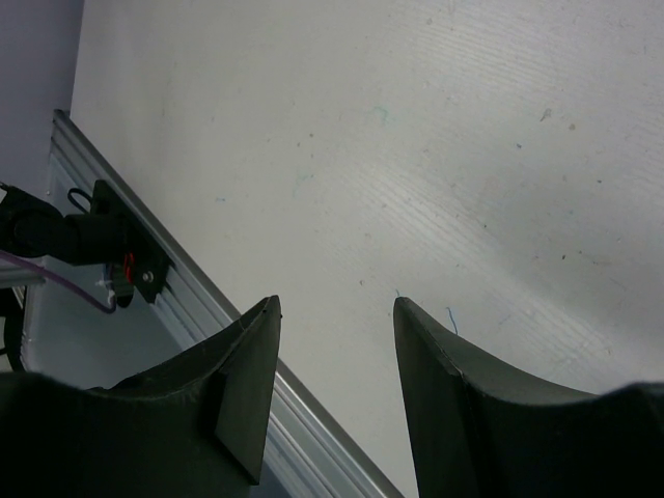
What distance is the point at column 116, row 156 from the camera at, in centimeters? Just the number. 54
Which one's further back, the point at column 590, row 109 or the point at column 477, row 194? point at column 477, row 194
please estimate depth for the point at column 319, row 466
(Unit: centimeters) Just the number. 35
Does the camera see the point at column 128, row 129 at a greater distance than the point at column 571, row 176? (yes/no) Yes
What's the range from the camera to the point at column 292, row 321, in centimeters? Just the number. 36
